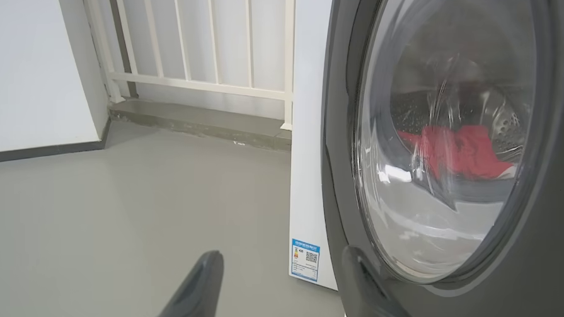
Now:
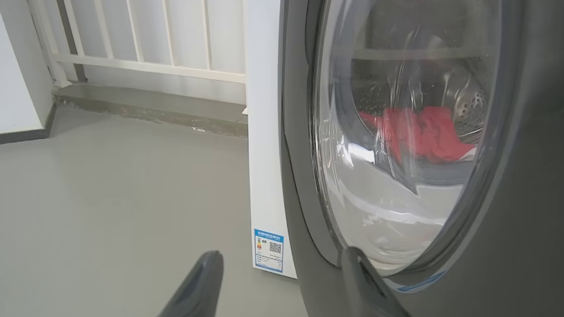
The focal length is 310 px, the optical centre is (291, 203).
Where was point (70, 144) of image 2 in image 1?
[122, 154]
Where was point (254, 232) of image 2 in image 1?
[292, 241]
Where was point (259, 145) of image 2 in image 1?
[300, 160]
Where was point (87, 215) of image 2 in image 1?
[137, 221]
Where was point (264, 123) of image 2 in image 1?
[307, 140]
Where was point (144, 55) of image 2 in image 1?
[192, 74]
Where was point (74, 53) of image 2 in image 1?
[128, 71]
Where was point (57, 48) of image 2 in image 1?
[113, 67]
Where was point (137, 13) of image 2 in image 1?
[186, 35]
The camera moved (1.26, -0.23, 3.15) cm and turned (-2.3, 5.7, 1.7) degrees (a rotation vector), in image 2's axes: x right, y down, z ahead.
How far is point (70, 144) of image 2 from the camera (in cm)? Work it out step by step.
In image 1: (122, 154)
Lens distortion: small
Corrected for the turn = (122, 154) rotated by (2.3, -5.7, -1.7) degrees = (76, 144)
Disparity in x = 76 - 70 = 6 px, too small to triangulate
Depth: about 123.3 cm
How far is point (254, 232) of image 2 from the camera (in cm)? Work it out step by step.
In image 1: (292, 241)
Lens distortion: small
Corrected for the turn = (292, 241) rotated by (2.3, -5.7, -1.7) degrees = (262, 229)
Disparity in x = 262 - 254 = 8 px, too small to triangulate
Depth: about 63.4 cm
